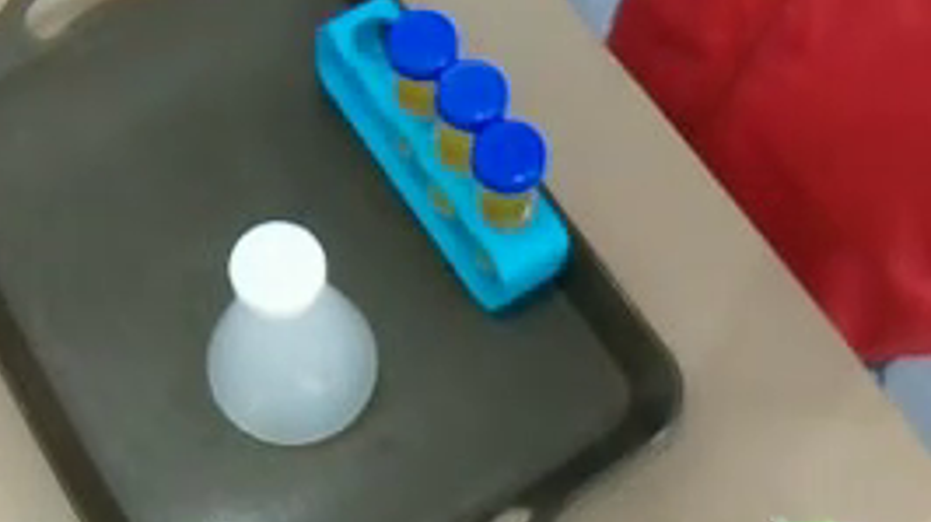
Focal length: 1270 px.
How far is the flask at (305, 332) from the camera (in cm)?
58.4
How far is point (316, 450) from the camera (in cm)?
61.7
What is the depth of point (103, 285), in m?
0.651
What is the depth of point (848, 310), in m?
0.718
